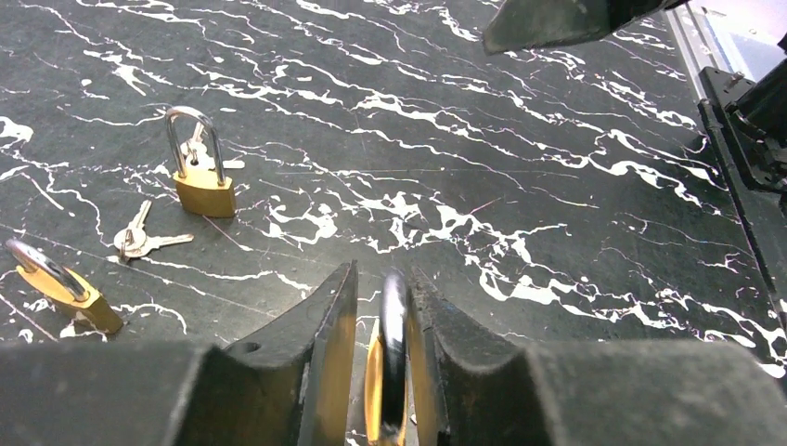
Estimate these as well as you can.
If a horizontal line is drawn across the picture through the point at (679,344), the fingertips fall above it.
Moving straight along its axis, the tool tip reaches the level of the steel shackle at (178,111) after 143 mm.
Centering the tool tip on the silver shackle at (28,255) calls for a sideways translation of 126 mm to the left.
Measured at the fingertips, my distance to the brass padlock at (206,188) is 118 mm.
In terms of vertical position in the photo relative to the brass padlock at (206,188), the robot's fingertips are further down.
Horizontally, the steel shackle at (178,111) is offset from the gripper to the left.
